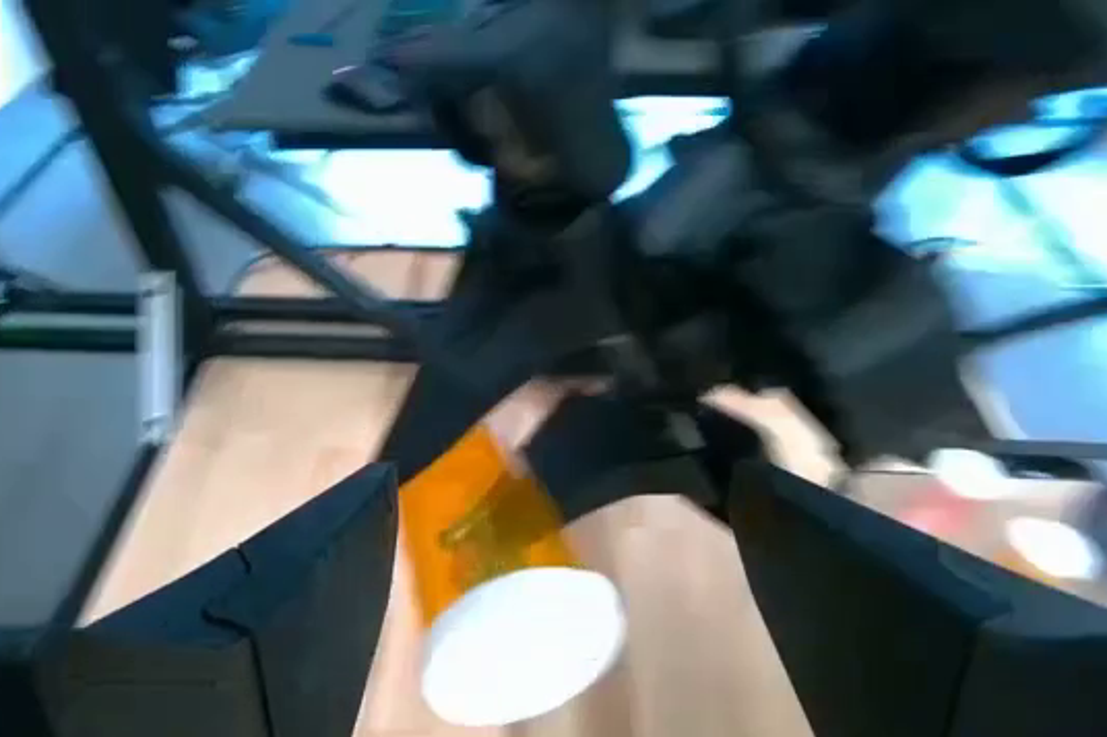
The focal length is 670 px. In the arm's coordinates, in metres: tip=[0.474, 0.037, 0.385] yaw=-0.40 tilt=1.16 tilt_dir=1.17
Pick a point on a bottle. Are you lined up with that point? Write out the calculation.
Bottle: pixel (494, 562)
Where the gripper would land if it went straight down: (559, 641)
Gap right in the picture ~ -0.014 m
Gap up in the picture ~ 0.013 m
Picture right, in the arm's axes = (cos(yaw), sin(yaw)) = (cos(-0.40), sin(-0.40)) = (0.921, -0.389)
Picture up, in the arm's axes = (-sin(yaw), cos(yaw)) = (0.389, 0.921)
Move = gap right * picture right + gap up * picture up = -0.014 * (0.921, -0.389) + 0.013 * (0.389, 0.921) = (-0.008, 0.017) m
Goal = tip + move = (0.474, 0.037) + (-0.008, 0.017) = (0.466, 0.054) m
Distance to move = sqrt((-0.008)**2 + 0.017**2) = 0.019 m
Lined up (within 0.02 m)? 0.019 < 0.02, so yes
